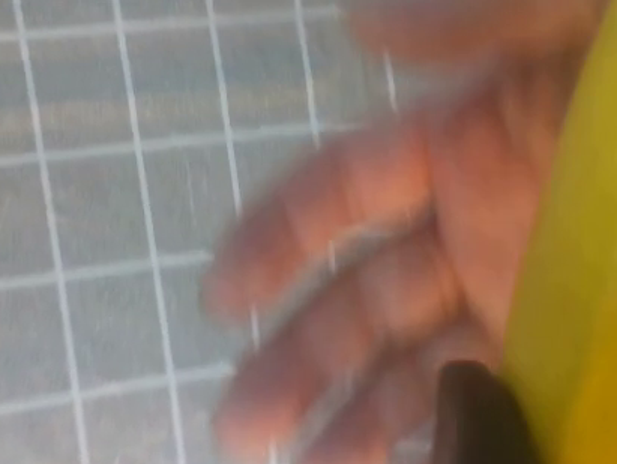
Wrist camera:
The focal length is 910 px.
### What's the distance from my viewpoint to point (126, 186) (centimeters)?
approximately 37.6 centimeters

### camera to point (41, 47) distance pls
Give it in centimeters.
approximately 36.7 centimeters

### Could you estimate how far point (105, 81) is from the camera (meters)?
approximately 0.374 meters

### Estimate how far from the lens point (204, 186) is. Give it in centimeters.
approximately 38.6 centimeters

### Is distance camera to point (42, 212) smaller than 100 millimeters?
nope

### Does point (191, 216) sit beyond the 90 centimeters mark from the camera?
nope

